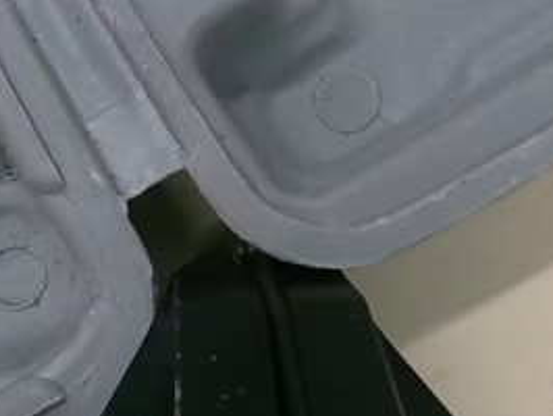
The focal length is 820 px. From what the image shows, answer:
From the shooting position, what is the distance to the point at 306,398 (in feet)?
0.228

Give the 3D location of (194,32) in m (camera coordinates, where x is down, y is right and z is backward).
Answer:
(-0.019, -0.009, -0.087)

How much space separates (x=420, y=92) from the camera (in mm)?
99

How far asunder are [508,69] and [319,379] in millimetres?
46

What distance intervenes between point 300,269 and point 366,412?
2.3 centimetres

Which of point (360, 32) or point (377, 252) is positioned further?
point (360, 32)

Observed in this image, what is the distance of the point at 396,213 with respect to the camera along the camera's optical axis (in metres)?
0.080

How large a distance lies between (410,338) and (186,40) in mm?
46

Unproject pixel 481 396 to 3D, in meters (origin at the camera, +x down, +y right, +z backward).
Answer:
(0.023, 0.024, -0.102)

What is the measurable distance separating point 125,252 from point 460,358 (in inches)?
1.79

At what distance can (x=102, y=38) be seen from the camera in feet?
0.282

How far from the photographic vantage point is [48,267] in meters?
0.101

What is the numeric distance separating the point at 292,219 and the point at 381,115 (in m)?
0.025

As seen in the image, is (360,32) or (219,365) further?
(360,32)

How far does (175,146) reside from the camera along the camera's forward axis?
8.3 cm

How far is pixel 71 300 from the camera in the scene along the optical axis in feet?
0.328

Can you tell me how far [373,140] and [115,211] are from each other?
0.108ft

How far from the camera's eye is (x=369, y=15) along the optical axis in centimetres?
10.1

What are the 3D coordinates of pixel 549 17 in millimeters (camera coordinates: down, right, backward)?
(-22, 32, -99)

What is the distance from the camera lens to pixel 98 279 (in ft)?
0.265
